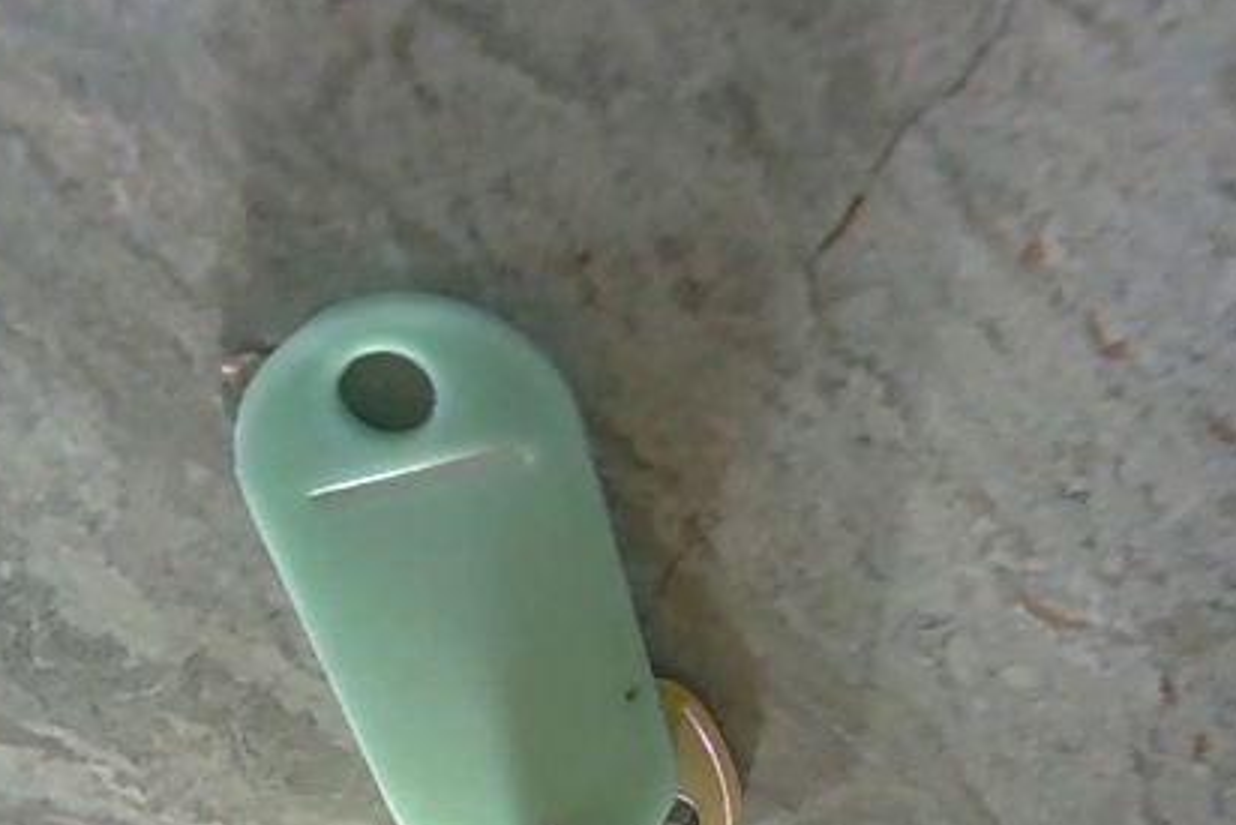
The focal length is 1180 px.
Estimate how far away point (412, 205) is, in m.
0.069
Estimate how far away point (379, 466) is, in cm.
7.2
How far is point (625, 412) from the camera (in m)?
0.076
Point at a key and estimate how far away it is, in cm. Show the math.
Pixel: (448, 580)
Edges: (323, 665), (614, 537)
Size in the image = sqrt((614 - 323)**2 + (665 - 537)**2) = 318 px
True size ~ 2.2 cm
Distance from the camera = focal length * true size / size in the image = 1180 * 2.2 / 318 = 8.2 cm
